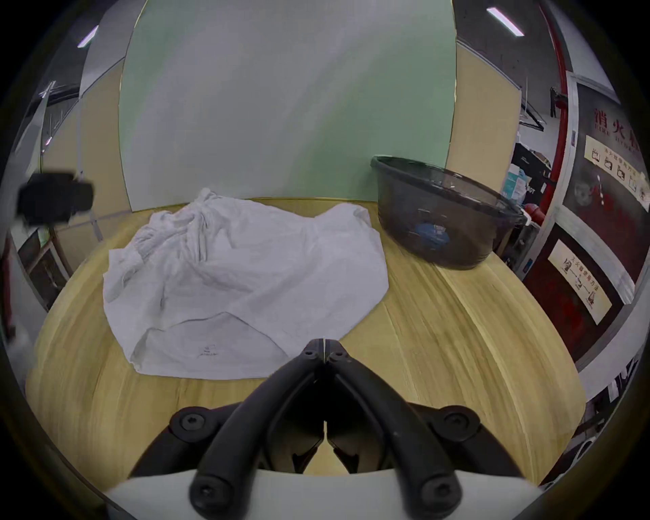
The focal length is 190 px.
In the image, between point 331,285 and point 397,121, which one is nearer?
point 331,285

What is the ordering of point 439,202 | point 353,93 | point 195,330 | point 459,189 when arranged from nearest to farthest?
point 195,330 → point 439,202 → point 353,93 → point 459,189

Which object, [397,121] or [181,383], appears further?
[397,121]

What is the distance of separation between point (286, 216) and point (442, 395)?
1.453 feet

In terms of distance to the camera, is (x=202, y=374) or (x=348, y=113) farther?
(x=348, y=113)

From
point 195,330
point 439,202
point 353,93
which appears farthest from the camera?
point 353,93

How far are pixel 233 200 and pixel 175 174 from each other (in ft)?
0.80

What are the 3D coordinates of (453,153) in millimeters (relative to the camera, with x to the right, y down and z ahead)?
(419, -350, 475)

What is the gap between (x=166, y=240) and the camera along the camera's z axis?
321mm

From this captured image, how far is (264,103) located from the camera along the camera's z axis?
1.253 feet

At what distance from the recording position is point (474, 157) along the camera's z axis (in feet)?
1.54

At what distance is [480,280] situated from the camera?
0.31 meters

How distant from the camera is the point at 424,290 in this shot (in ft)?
0.93

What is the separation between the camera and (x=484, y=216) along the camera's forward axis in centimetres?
22.8

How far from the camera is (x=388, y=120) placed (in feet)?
1.40

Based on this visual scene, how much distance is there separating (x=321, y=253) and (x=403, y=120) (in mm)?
458

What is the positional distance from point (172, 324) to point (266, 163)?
462mm

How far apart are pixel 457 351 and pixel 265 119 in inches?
24.94

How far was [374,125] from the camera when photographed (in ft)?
1.43

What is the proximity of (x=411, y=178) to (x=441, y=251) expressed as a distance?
147mm

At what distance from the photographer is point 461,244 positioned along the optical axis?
0.29m

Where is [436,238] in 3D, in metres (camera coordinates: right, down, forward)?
(0.198, -0.039, 0.303)

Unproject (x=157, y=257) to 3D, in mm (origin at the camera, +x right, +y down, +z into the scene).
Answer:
(-328, -6, 283)
